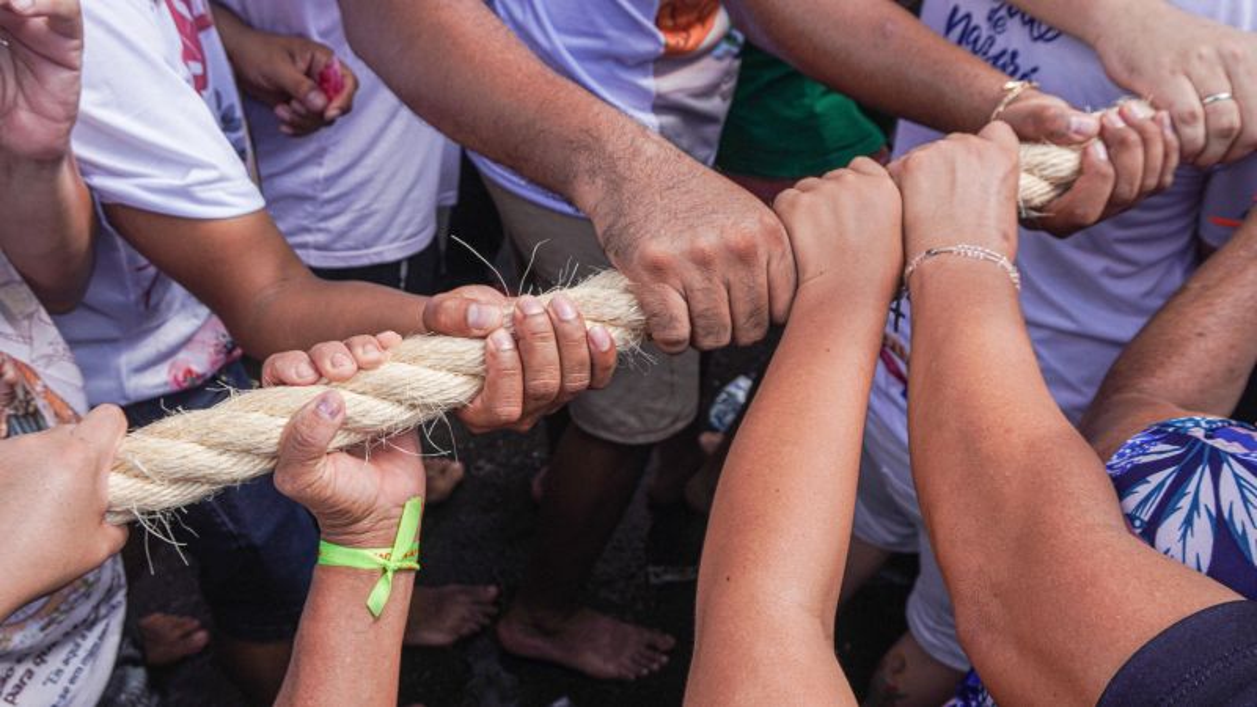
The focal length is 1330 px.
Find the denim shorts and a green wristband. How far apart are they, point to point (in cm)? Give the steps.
Denim shorts: pixel (242, 534), depth ≈ 117.0 cm
Green wristband: pixel (381, 556), depth ≈ 84.7 cm
Gap across the image ≈ 18.4 cm
Depth gap = 117.0 - 84.7 = 32.3 cm
Distance = √(gap across the image² + depth gap²) = √(18.4² + 32.3²) = 37.2 cm
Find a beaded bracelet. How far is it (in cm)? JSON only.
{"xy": [965, 253], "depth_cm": 90.2}
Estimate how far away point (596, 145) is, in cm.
99.4
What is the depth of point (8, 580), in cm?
77.0
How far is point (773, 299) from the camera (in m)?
0.946
